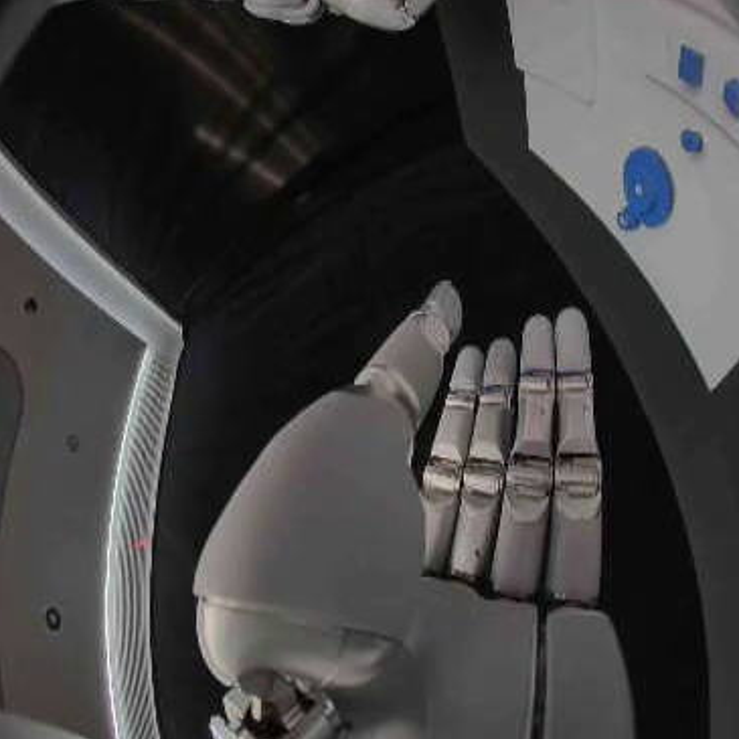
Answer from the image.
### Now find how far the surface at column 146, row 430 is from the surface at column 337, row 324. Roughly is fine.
The distance is about 121 cm.

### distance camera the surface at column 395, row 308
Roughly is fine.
About 87 cm.

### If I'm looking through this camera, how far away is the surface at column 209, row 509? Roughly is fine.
It's 101 cm away.

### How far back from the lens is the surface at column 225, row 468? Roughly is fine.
That's 103 cm.

